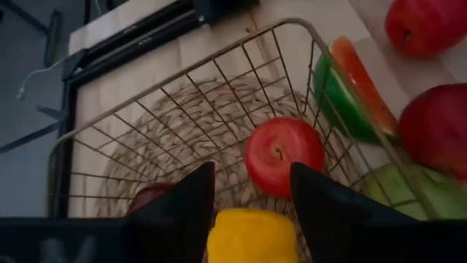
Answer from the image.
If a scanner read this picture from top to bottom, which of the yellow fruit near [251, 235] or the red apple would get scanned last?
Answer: the yellow fruit
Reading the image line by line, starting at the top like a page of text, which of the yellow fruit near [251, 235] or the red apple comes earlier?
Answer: the red apple
